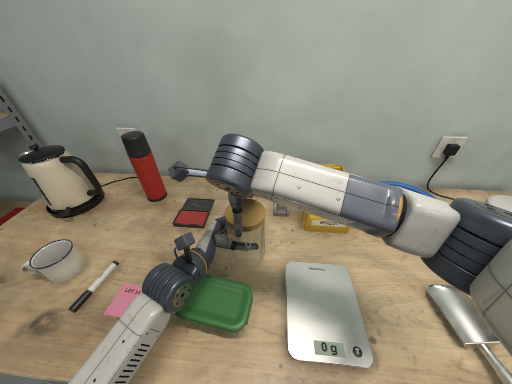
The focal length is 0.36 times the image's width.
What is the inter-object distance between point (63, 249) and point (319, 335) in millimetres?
711

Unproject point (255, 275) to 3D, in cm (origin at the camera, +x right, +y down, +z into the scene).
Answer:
(-0.1, 22.9, 55.4)

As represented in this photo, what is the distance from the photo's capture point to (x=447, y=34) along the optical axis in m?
0.56

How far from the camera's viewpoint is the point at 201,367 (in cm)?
40.4

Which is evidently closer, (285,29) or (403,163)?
(285,29)

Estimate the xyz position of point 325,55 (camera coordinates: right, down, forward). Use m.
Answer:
(0.210, -0.412, 0.610)

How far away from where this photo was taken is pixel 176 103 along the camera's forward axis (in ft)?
2.43

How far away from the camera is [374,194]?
247mm

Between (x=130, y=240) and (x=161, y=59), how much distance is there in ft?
1.96

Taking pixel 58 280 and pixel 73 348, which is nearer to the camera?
pixel 73 348

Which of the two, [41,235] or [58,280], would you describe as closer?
[58,280]

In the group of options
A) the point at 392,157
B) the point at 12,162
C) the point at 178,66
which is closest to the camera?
the point at 178,66

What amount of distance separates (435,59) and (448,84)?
96mm

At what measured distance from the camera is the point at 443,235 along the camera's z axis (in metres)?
0.23

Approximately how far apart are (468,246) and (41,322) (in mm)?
807

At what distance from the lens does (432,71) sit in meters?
0.61

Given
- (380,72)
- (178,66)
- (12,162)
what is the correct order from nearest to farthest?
(380,72) < (178,66) < (12,162)

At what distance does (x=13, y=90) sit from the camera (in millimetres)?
770

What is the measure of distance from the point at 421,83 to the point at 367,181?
0.63 metres

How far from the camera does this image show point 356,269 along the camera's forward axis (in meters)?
0.56

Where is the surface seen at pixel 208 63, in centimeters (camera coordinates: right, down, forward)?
(-15.3, -41.5, 65.2)

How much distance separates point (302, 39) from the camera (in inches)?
23.29

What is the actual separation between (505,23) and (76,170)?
1357 millimetres
